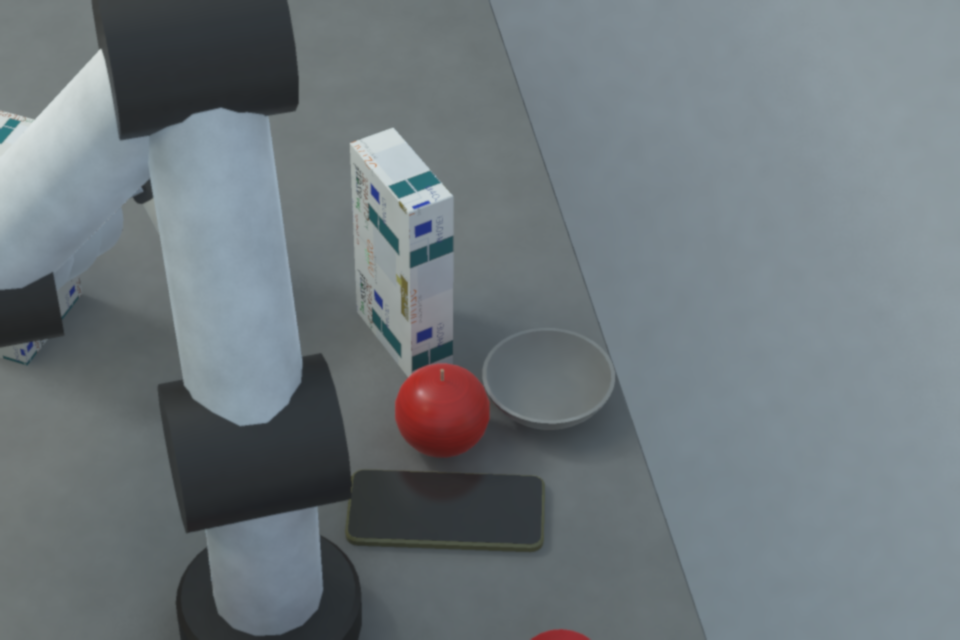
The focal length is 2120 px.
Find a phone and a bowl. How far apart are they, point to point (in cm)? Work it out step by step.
Phone: pixel (446, 510), depth ≈ 155.3 cm
Bowl: pixel (548, 378), depth ≈ 165.6 cm
Offset in the image plane ≈ 12.2 cm
Depth offset = 165.6 - 155.3 = 10.3 cm
Distance = √(offset in the image plane² + depth offset²) = √(12.2² + 10.3²) = 16.0 cm
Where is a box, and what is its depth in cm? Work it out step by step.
Position in the image: (402, 251)
Edge pixels: (399, 135), (409, 375)
Apparent size = √((409 - 399)² + (375 - 135)²) = 240 px
Physical size ≈ 19.2 cm
Depth = focal length · physical size / apparent size = 2120 · 19.2 / 240 = 169.6 cm
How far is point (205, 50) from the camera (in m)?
1.206
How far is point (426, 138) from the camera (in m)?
1.870
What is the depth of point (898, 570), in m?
2.372
